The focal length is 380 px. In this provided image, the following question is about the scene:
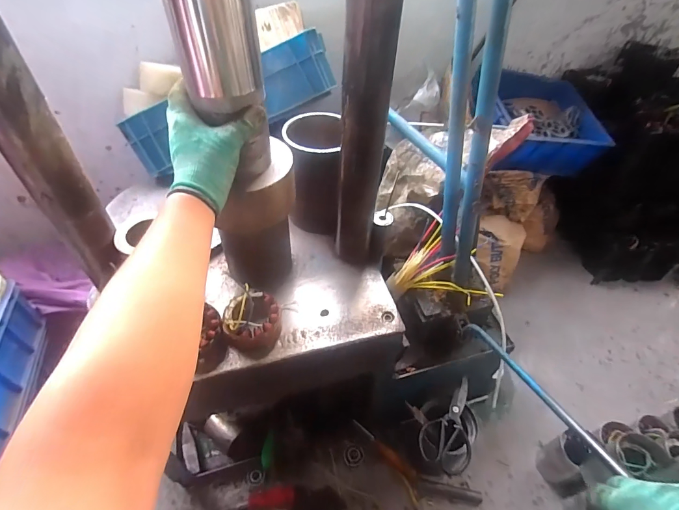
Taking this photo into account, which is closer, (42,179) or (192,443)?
(42,179)

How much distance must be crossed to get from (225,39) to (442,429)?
2.465 feet

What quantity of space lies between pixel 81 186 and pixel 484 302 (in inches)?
27.49

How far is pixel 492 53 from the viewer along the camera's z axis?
48.1 cm

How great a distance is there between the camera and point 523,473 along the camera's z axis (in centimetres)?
86.0

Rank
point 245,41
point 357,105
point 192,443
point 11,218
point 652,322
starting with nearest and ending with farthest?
point 245,41 < point 357,105 < point 192,443 < point 11,218 < point 652,322

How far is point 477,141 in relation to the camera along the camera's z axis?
543 mm

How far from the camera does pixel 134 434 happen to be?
23.5 cm

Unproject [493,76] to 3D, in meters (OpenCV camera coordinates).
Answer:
(0.201, -0.234, 0.494)

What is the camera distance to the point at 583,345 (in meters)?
1.084

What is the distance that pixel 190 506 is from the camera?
793mm

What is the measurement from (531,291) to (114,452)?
1.184 metres

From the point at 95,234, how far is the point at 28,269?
2.076ft

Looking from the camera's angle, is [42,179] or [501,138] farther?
[501,138]

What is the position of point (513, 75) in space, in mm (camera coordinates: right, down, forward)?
(569, -588, 1235)

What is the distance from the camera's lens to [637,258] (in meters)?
1.223

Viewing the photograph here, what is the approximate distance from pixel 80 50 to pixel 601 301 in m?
1.570

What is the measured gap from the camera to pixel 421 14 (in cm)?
99.5

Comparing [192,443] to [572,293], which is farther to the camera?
[572,293]

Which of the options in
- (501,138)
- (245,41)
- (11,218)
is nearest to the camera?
(245,41)

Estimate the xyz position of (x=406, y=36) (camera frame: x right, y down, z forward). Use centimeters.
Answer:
(18.5, -59.9, 103.6)

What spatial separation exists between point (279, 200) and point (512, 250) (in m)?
0.880

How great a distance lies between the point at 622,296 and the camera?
1.220 meters
